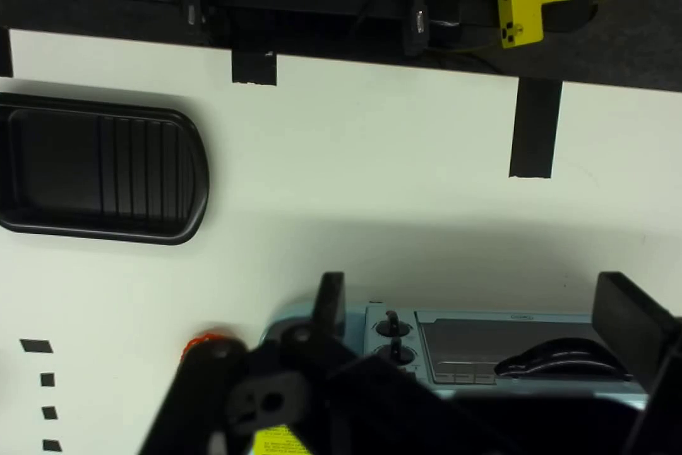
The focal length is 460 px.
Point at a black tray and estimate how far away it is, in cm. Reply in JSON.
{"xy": [90, 168], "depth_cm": 53.0}
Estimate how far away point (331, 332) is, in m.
0.13
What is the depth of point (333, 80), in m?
0.52
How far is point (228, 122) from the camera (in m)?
0.53
